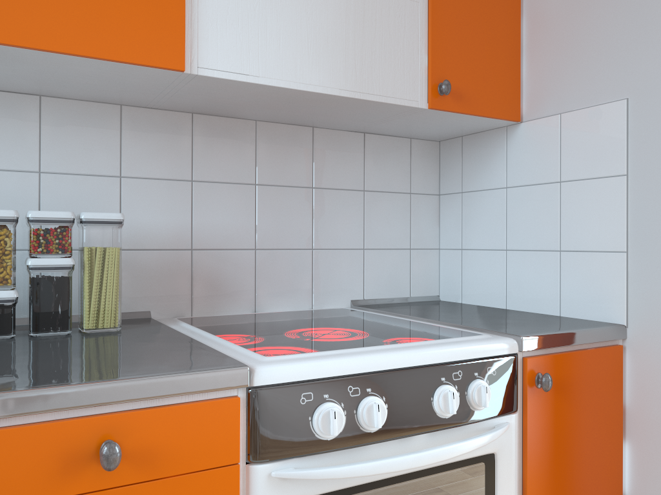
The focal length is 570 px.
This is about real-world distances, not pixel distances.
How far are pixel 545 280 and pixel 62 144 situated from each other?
4.32 feet

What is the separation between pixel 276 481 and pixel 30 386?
410 millimetres

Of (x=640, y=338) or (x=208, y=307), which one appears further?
(x=208, y=307)

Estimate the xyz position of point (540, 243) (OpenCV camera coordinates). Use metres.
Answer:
(0.64, 0.01, 1.60)

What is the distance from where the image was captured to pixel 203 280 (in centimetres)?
157

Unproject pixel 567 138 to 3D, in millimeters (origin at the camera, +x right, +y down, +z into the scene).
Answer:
(678, -275, 1528)

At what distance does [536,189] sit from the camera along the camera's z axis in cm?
161

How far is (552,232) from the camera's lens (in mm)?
1568

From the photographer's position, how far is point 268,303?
1.66m

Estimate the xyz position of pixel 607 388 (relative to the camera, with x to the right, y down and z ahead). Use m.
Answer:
(0.69, 0.35, 1.35)

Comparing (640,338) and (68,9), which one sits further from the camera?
(640,338)

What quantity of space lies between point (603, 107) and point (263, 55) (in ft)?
2.81

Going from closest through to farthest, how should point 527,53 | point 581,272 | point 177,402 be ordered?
point 177,402
point 581,272
point 527,53

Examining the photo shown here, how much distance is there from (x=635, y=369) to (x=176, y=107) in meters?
1.31

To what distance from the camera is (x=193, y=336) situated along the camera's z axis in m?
1.22

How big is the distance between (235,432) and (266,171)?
0.91 meters

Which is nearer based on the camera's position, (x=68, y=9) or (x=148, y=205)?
(x=68, y=9)

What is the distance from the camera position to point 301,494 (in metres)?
0.95

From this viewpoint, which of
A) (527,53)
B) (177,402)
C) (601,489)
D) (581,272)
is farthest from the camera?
(527,53)

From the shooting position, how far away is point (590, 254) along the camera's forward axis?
4.81 ft

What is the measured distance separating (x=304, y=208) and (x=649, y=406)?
102cm

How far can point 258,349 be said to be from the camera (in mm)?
1052

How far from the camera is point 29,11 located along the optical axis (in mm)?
1037
